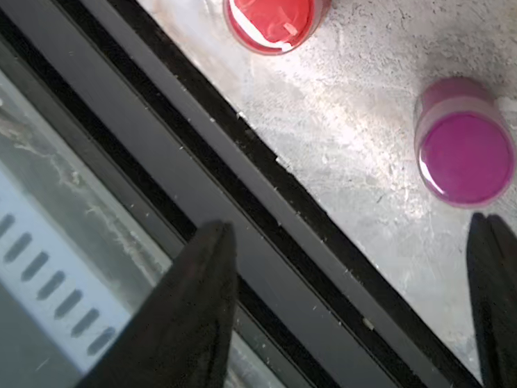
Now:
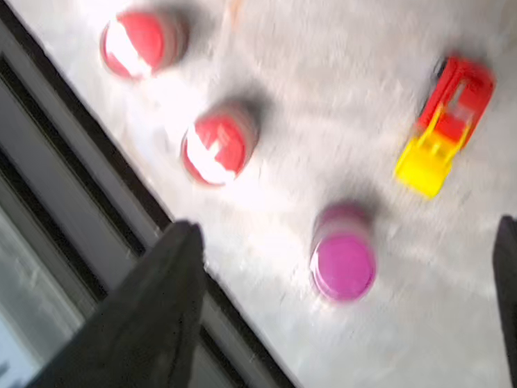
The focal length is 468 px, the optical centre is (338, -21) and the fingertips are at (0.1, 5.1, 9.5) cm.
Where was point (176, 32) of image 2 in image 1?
out of view
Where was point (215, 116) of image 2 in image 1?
out of view
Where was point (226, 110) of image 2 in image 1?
out of view
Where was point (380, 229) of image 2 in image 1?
[511, 108]
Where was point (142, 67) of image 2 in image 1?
out of view
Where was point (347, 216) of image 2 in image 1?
[463, 92]
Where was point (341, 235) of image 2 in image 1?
[458, 117]
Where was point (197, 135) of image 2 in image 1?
out of view
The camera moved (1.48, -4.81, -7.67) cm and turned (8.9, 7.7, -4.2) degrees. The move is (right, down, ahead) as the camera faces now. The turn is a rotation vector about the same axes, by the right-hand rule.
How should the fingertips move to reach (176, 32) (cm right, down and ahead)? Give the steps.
Same point in image 1: out of view, so can't triangulate
Depth ≈ 25.1 cm
Right of the camera ≈ -8.7 cm
Down from the camera ≈ 2.6 cm
Offset = (right, down, depth) − fingertips = (-8.7, 2.6, 25.1) − (0.1, 5.1, 9.5) = (-8.8, -2.5, 15.6) cm
Is that point where the fingertips would close? no
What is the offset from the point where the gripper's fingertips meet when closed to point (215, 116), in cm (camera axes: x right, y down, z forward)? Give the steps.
Same point in image 1: out of view, so can't triangulate
Depth ≈ 23.5 cm
Right of the camera ≈ -6.2 cm
Down from the camera ≈ 6.4 cm
Offset = (right, down, depth) − fingertips = (-6.2, 6.4, 23.5) − (0.1, 5.1, 9.5) = (-6.3, 1.3, 14.0) cm
Is that point where the fingertips would close? no
